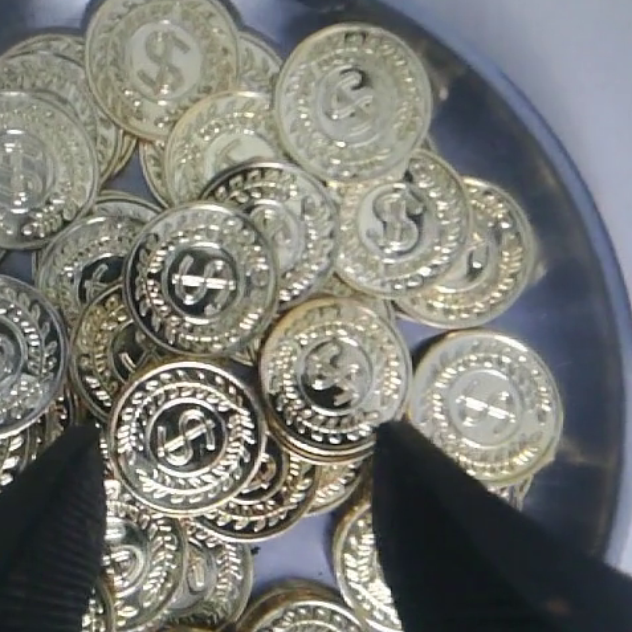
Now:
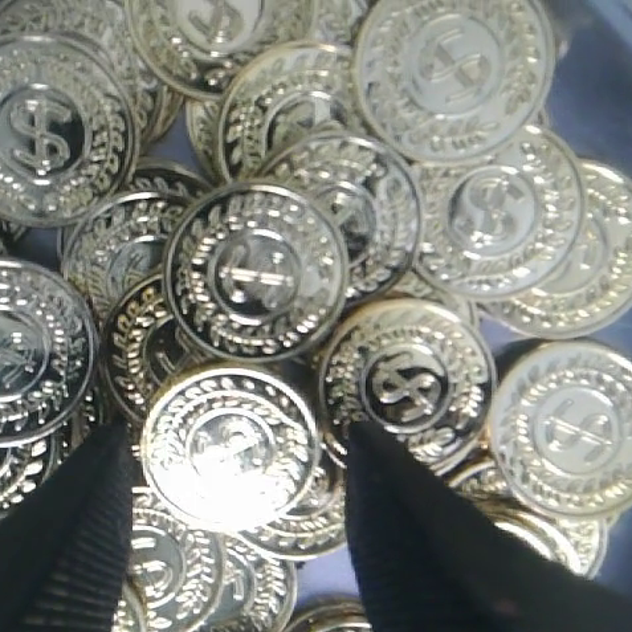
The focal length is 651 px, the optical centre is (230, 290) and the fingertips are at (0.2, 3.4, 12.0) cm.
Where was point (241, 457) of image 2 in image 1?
[196, 443]
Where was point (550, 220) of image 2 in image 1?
[443, 227]
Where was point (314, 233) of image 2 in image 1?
[249, 243]
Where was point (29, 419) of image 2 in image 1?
[7, 415]
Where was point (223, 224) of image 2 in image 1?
[172, 238]
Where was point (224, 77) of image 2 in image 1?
[169, 121]
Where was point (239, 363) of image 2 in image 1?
[191, 358]
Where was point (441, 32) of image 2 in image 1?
[340, 79]
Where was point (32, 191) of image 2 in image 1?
[10, 218]
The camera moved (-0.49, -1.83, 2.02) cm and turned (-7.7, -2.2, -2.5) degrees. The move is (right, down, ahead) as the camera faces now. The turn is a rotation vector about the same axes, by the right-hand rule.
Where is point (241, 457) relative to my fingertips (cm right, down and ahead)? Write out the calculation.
Match in image 1: (196, 443)
Lens distortion: small
With the camera's turn undone = (196, 443) rotated by (7.7, 2.2, 2.5) degrees = (217, 352)
Shift in y = 352 − 457 = -105 px
Pixels from centre = 352 − 290 = 62 px
Depth = (focal length × move down − pixels from centre × move ahead) ÷ shift = (651 × (-1.83) − 62 × 2.02) ÷ (-105) = (-1191.33 − 125.24) ÷ (-105) = -1316.57 ÷ (-105) = 12.5 cm
Right of the camera = (x − centre x) × depth ÷ focal length = (241 − 230) × 12.5 ÷ 651 = 0.2 cm
Down from the camera = (y − centre y) × depth ÷ focal length = (457 − 290) × 12.5 ÷ 651 = 3.2 cm
From the fingertips = (right, down, depth) − fingertips = (0.2, 3.2, 12.5) − (0.2, 3.4, 12.0) = (0.0, -0.2, 0.5) cm
Between the fingers? maybe
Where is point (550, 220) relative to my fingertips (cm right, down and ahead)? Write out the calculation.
Match in image 1: (443, 227)
Lens distortion: small
With the camera's turn undone = (443, 227) rotated by (7.7, 2.2, 2.5) degrees = (481, 146)
Shift in y = 146 − 220 = -74 px
Pixels from centre = 146 − 290 = -144 px
Depth = (focal length × move down − pixels from centre × move ahead) ÷ shift = (651 × (-1.83) − (-144) × 2.02) ÷ (-74) = (-1191.33 − (-290.88)) ÷ (-74) = -900.45 ÷ (-74) = 12.2 cm
Right of the camera = (x − centre x) × depth ÷ focal length = (550 − 230) × 12.2 ÷ 651 = 6.0 cm
Down from the camera = (y − centre y) × depth ÷ focal length = (220 − 290) × 12.2 ÷ 651 = -1.3 cm
From the fingertips = (right, down, depth) − fingertips = (6.0, -1.3, 12.2) − (0.2, 3.4, 12.0) = (5.8, -4.7, 0.2) cm
Between the fingers? no
